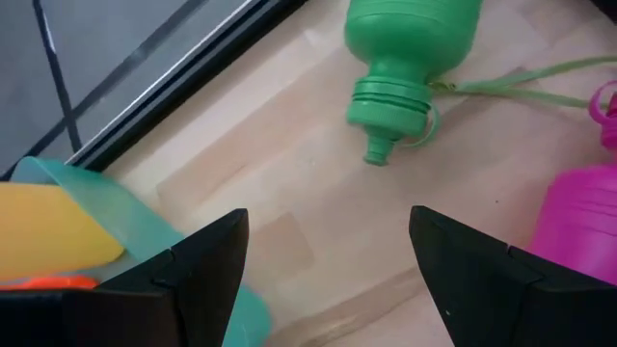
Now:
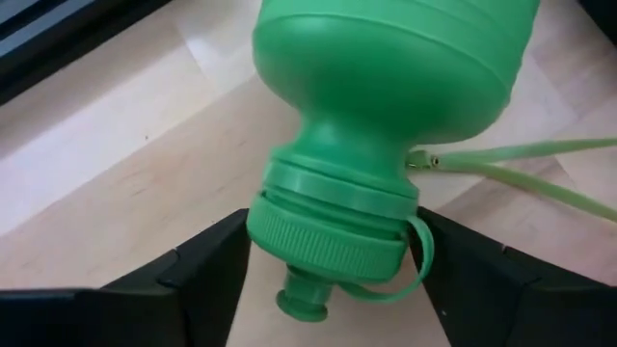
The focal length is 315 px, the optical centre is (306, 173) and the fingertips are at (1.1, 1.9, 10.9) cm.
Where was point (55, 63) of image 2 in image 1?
[231, 58]
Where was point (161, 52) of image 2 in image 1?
[290, 40]
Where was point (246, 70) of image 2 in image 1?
[337, 43]
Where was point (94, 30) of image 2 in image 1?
[253, 36]
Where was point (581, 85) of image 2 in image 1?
[553, 24]
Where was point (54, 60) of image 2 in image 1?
[231, 57]
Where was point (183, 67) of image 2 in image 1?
[302, 46]
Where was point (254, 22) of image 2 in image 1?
[344, 21]
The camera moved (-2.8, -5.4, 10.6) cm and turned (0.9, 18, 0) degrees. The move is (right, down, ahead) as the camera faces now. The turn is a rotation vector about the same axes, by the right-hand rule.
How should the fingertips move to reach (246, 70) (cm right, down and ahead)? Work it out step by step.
Same point in image 1: (337, 43)
Lens distortion: small
With the camera's turn undone = (337, 43) rotated by (-0.9, -18, 0) degrees = (237, 46)
Disparity in y = 46 - 70 = -24 px
Pixels from centre = 46 - 173 = -127 px
Depth = (focal length * move down - pixels from centre * move ahead) / disparity = (315 * (-5.4) - (-127) * 10.6) / (-24) = (-1701 - (-1346.2)) / (-24) = -354.8 / (-24) = 14.8 cm
Right of the camera = (x - centre x) * depth / focal length = (246 - 306) * 14.8 / 315 = -2.8 cm
Down from the camera = (y - centre y) * depth / focal length = (70 - 173) * 14.8 / 315 = -4.8 cm
Offset = (right, down, depth) - fingertips = (-2.8, -4.8, 14.8) - (1.1, 1.9, 10.9) = (-3.9, -6.7, 3.9) cm
Between the fingers? no
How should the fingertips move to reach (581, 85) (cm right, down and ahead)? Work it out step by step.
Same point in image 1: (553, 24)
Lens distortion: small
With the camera's turn undone = (553, 24) rotated by (-0.9, -18, 0) degrees = (420, 53)
Disparity in x = 420 - 581 = -161 px
Pixels from centre = 420 - 306 = 114 px
Depth = (focal length * move right - pixels from centre * move ahead) / disparity = (315 * (-2.8) - 114 * 10.6) / (-161) = (-882 - 1208.4) / (-161) = -2090.4 / (-161) = 13.0 cm
Right of the camera ≈ 11.5 cm
Down from the camera ≈ -3.7 cm
Offset = (right, down, depth) - fingertips = (11.5, -3.7, 13.0) - (1.1, 1.9, 10.9) = (10.4, -5.6, 2.1) cm
Between the fingers? no
